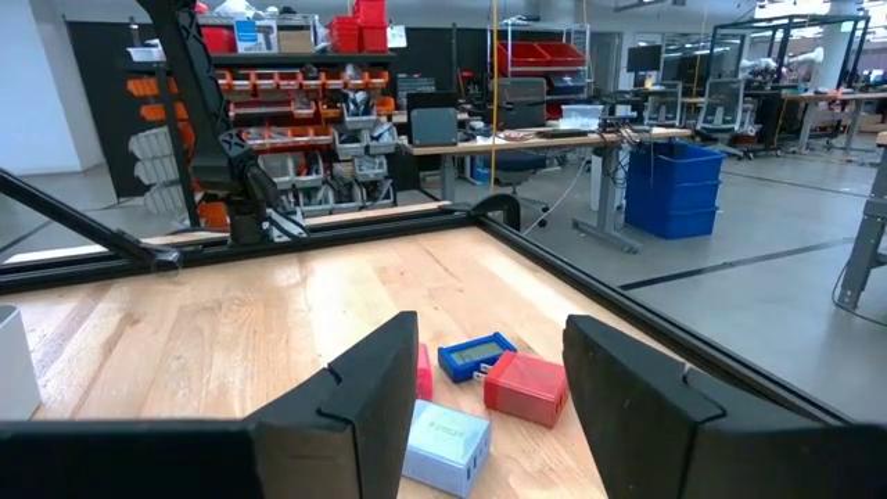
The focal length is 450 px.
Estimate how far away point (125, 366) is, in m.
0.405
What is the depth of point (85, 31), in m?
3.154
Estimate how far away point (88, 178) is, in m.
4.343
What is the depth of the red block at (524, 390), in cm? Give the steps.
Physical size: about 4.8 cm
Edges: (516, 416), (535, 357)
Size in pixels = sqrt((535 - 516)^2 + (416 - 357)^2) = 62 px
Distance from the camera = focal length * physical size / size in pixels = 450 * 4.8 / 62 = 34.8 cm
